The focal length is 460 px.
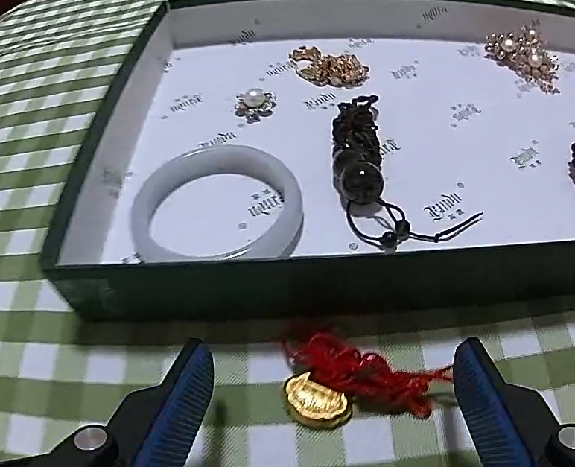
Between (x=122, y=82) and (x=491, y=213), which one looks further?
(x=122, y=82)

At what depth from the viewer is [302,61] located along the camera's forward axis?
0.873ft

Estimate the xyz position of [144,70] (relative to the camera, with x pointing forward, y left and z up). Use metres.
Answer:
(0.236, 0.081, 0.090)

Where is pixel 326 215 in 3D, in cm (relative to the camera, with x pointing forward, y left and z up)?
(18.5, -1.6, 0.7)

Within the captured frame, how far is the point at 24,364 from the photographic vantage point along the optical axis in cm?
14.9

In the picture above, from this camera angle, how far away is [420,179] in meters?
0.196

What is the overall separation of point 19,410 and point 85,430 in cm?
8.7

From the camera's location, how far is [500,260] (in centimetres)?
13.0

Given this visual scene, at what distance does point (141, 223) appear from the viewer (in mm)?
183

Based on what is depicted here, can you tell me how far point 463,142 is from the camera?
212 mm

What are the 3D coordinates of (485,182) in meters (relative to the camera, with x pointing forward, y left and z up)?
(0.193, -0.089, 0.023)

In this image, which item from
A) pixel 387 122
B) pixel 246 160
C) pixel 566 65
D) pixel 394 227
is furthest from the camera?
pixel 566 65

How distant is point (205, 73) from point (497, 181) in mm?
177

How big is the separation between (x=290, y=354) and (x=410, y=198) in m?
0.085

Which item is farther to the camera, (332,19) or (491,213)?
(332,19)

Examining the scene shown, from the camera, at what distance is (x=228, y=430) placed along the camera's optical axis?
0.133 metres

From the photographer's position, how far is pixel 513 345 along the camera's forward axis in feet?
0.473

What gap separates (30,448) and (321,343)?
0.109 m

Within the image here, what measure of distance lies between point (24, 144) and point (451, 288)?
240 mm

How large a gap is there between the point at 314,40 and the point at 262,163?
133 mm

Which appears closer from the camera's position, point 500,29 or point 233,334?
point 233,334

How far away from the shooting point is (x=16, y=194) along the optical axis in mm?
209

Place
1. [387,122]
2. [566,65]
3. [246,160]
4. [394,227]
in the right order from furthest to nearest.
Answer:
[566,65] > [387,122] > [246,160] > [394,227]
